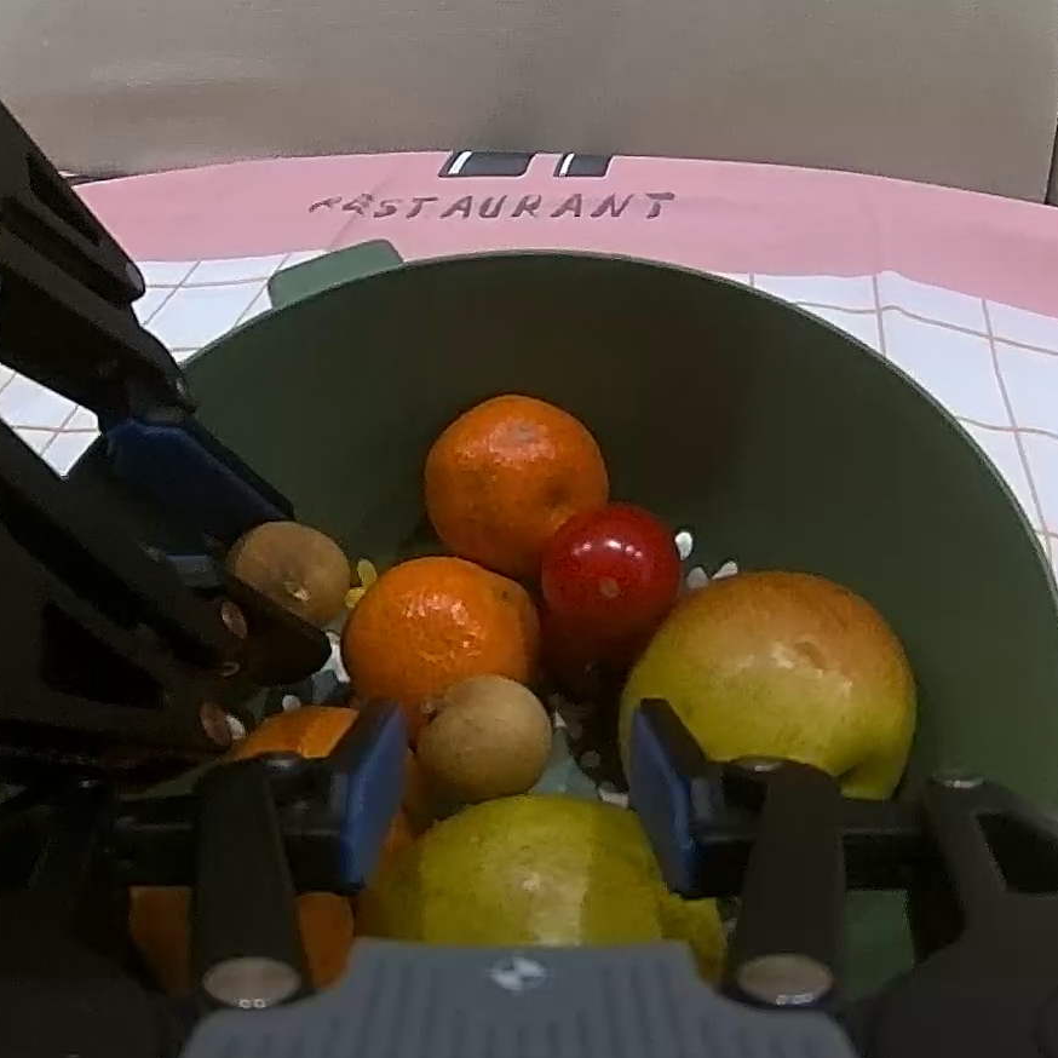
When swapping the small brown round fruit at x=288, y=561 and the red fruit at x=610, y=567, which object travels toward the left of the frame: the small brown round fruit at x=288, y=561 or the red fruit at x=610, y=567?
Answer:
The red fruit
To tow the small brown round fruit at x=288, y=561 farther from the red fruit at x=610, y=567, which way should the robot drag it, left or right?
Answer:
Left
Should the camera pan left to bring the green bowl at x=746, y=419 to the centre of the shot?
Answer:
No
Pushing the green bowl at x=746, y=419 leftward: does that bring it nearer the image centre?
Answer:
Yes
